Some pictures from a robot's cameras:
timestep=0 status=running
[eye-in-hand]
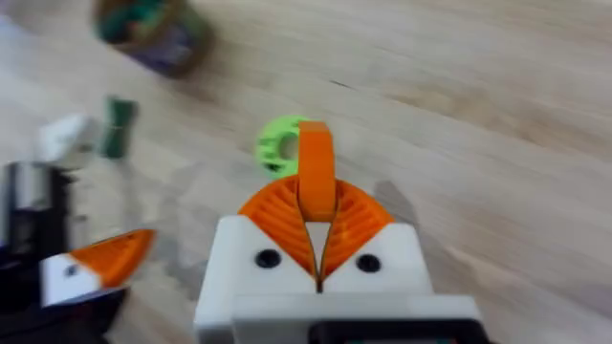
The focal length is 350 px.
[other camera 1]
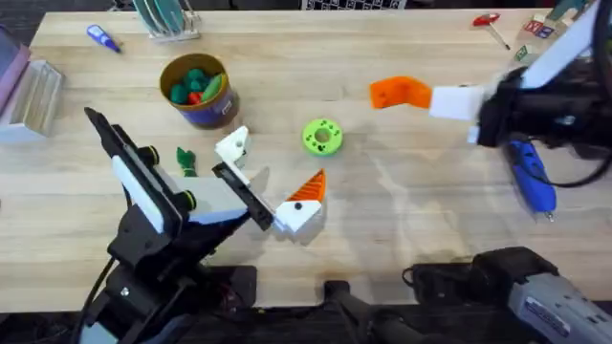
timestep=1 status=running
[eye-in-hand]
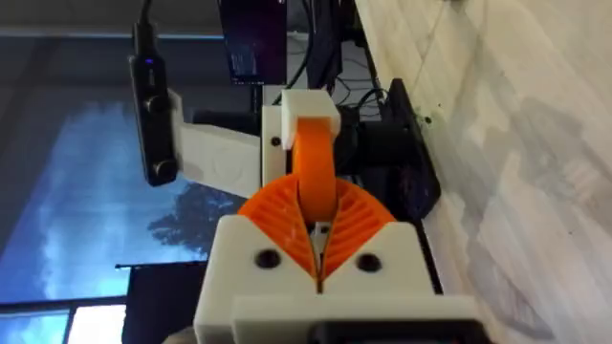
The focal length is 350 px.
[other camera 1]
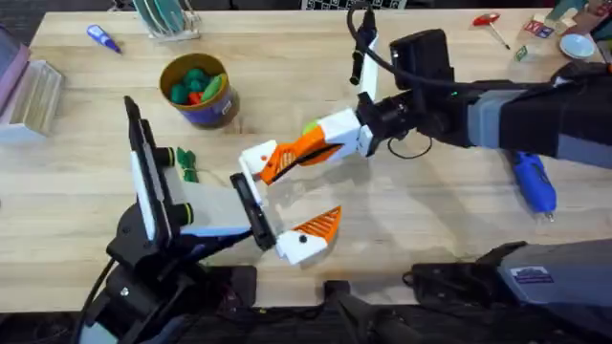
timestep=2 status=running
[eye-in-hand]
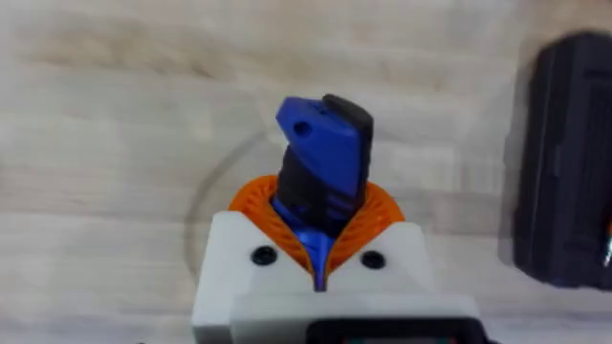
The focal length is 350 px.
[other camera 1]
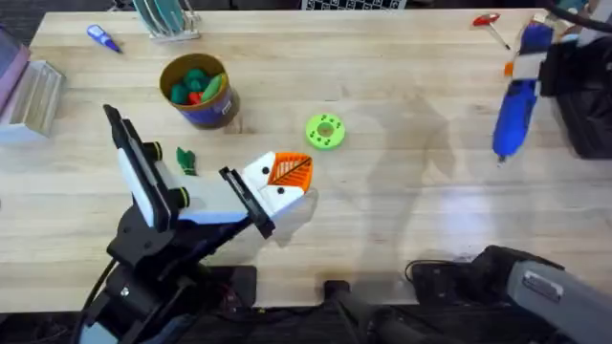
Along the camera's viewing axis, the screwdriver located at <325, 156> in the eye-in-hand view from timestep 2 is seventeen centimetres out.
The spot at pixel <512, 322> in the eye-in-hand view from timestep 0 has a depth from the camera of thirty-four centimetres.
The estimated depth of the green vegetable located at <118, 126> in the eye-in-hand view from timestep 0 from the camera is fifty-seven centimetres.
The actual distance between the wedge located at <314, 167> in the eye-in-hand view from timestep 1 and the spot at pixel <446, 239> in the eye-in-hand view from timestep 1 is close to twenty-six centimetres.
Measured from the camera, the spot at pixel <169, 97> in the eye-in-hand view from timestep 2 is thirty-five centimetres away.
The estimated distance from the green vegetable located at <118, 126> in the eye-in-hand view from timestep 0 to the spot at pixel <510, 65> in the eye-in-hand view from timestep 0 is fifty-eight centimetres.
